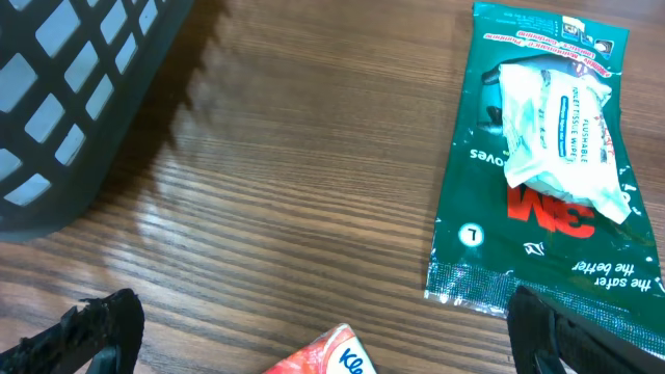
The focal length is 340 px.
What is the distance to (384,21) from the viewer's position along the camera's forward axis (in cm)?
32.4

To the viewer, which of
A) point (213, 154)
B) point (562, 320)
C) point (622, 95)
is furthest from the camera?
point (622, 95)

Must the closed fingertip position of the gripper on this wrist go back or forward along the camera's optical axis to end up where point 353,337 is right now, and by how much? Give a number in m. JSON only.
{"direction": "forward", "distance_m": 0.090}

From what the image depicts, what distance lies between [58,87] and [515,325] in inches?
8.34

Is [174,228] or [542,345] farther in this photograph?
[174,228]

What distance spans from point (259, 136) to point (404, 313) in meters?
0.157

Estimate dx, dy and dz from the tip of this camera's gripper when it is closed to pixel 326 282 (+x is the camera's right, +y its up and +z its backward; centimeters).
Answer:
(-0.3, -2.4, -11.0)

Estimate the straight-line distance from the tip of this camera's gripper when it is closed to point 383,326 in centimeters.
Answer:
11.6

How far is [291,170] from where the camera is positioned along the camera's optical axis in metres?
0.239

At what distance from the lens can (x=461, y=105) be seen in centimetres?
27.0

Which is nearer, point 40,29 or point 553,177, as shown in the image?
point 40,29

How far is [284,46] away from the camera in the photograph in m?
0.296

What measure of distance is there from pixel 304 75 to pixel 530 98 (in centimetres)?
17.2

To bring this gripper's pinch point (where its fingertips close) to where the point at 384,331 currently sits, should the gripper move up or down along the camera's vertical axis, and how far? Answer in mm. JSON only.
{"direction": "down", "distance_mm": 50}

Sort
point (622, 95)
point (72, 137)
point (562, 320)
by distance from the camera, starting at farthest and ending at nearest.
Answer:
point (622, 95), point (72, 137), point (562, 320)

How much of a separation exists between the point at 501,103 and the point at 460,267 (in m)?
0.135

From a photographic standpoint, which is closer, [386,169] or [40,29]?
[40,29]

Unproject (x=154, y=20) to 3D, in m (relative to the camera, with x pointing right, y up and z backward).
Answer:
(-0.124, 0.117, -0.232)

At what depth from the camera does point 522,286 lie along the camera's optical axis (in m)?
0.204

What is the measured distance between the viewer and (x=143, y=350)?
0.086 m

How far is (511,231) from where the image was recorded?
21.7 centimetres

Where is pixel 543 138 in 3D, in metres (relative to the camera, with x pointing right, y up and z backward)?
(0.136, 0.032, -0.215)

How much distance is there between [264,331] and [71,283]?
116 millimetres

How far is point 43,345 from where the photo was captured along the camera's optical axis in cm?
6.4

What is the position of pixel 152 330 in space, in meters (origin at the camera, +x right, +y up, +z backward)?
(-0.049, -0.038, -0.090)

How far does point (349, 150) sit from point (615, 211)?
0.172 metres

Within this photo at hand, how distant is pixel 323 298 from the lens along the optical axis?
201mm
